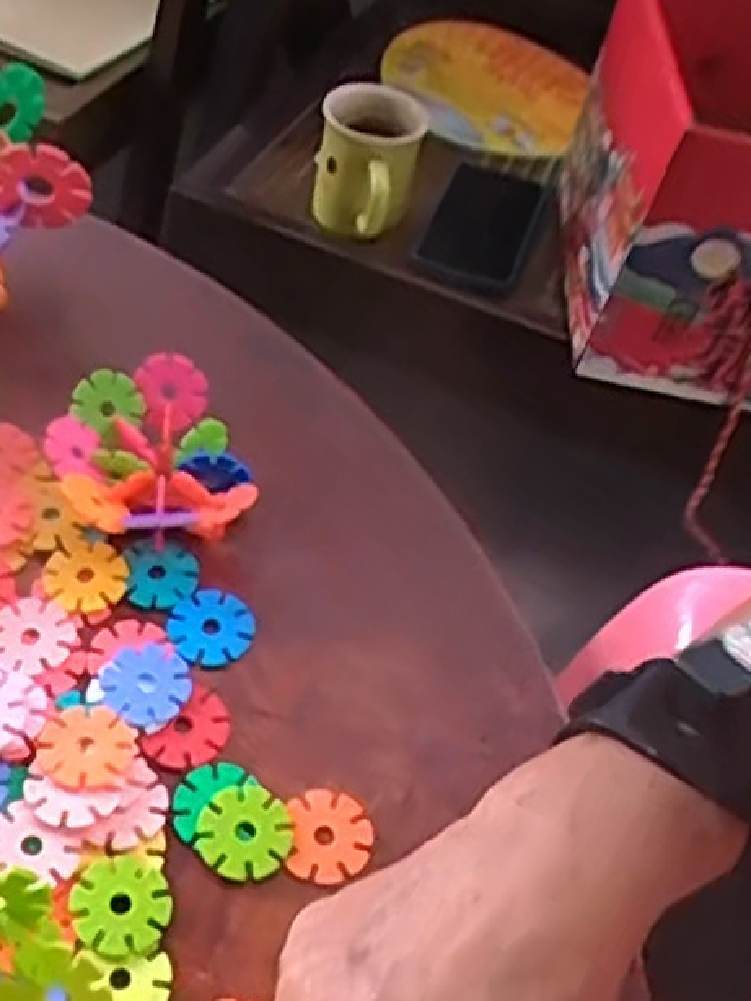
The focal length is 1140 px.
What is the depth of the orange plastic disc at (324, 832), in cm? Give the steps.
Opposite edges: (328, 789), (328, 888)
Real size ≈ 3.3 cm
Size in the image = 888 − 789 = 99 px
Depth = focal length × real size ÷ size in the image = 1140 × 3.3 ÷ 99 = 38.0 cm
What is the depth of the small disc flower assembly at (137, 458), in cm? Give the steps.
Opposite edges: (60, 487), (257, 487)
Real size ≈ 7.8 cm
Size in the image = 257 − 60 = 197 px
Depth = focal length × real size ÷ size in the image = 1140 × 7.8 ÷ 197 = 45.1 cm
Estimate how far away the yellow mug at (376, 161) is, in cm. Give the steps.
Opposite edges: (368, 81), (368, 241)
Real size ≈ 12.0 cm
Size in the image = 241 − 81 = 160 px
Depth = focal length × real size ÷ size in the image = 1140 × 12.0 ÷ 160 = 85.5 cm
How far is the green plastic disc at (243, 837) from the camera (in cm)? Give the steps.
Opposite edges: (277, 798), (214, 873)
Real size ≈ 3.3 cm
Size in the image = √((277 − 214)² + (873 − 798)²) = 98 px
Depth = focal length × real size ÷ size in the image = 1140 × 3.3 ÷ 98 = 38.4 cm
